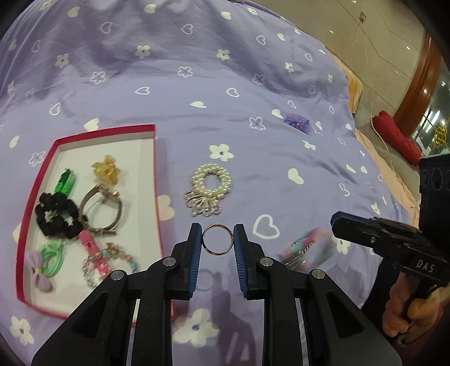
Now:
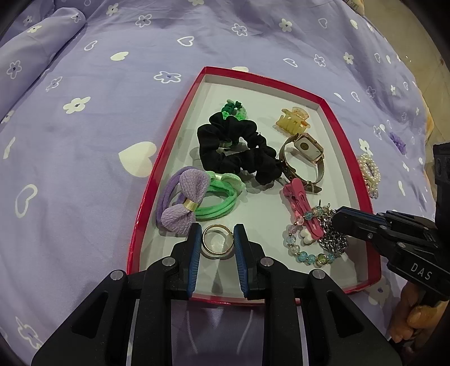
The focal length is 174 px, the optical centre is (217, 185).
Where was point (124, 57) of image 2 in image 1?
[16, 142]
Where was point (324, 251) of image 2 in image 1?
hidden
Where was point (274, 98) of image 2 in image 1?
[108, 145]
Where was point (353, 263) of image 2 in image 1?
hidden
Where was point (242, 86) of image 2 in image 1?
[84, 144]
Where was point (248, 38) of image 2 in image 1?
[105, 82]
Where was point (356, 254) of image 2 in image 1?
hidden
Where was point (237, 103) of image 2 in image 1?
[67, 171]
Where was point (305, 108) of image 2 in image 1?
[139, 141]
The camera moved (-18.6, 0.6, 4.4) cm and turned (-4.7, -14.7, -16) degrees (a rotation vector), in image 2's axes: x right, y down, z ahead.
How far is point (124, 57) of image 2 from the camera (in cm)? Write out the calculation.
Match in image 1: (16, 142)
Lens distortion: too large to triangulate
Depth ≈ 22.8 cm
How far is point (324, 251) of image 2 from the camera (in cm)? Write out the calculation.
Match in image 1: hidden, so can't triangulate
Depth ≈ 12.7 cm
